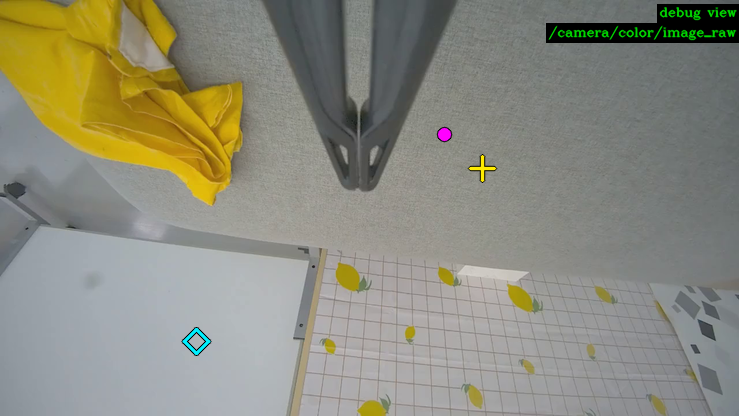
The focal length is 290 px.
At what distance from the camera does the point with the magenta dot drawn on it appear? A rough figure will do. Maybe 254mm.
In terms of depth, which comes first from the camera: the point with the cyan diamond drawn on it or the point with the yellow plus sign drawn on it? Looks like the point with the yellow plus sign drawn on it.
